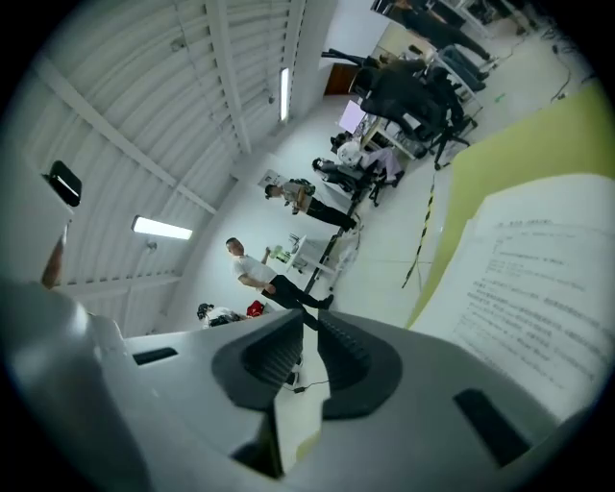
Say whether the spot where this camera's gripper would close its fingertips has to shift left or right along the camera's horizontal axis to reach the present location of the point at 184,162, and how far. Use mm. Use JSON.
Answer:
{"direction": "left", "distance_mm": 1899}

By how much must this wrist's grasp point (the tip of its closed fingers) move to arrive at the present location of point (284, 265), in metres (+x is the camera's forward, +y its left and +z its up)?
(2.975, 0.507, -0.463)

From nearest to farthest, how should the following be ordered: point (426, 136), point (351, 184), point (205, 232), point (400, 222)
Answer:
point (426, 136) → point (400, 222) → point (351, 184) → point (205, 232)

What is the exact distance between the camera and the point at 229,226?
2979mm

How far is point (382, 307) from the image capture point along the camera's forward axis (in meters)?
1.100

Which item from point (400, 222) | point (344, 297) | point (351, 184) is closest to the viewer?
point (400, 222)

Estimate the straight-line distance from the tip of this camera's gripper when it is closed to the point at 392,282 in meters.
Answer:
1.305

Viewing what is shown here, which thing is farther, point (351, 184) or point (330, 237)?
point (330, 237)

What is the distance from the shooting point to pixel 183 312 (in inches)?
104.30

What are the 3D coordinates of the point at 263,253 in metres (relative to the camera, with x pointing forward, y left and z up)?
(3.046, 0.969, -0.246)

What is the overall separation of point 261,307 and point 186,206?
2.523 m

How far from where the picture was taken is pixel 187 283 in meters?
2.744

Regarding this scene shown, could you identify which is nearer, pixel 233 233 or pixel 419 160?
pixel 419 160

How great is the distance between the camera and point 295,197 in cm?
241.6

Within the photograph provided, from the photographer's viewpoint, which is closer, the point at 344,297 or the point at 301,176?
the point at 344,297

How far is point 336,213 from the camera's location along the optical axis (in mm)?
2543

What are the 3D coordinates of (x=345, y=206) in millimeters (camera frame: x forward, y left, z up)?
(3319, -867, 844)

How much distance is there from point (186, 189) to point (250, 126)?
1.924 metres

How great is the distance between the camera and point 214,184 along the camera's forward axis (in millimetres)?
2696

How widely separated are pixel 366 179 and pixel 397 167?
485mm

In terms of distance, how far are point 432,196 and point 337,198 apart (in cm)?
233.9

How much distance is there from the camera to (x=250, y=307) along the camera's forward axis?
110.64 inches

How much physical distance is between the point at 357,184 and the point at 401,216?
3.096 ft

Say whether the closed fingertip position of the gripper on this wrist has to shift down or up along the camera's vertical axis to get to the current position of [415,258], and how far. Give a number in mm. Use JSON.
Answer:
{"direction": "down", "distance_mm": 86}

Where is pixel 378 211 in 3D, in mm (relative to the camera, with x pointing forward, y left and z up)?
(2035, -1040, 449)

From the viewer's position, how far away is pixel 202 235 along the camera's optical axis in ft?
9.442

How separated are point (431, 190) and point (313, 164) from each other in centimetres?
168.6
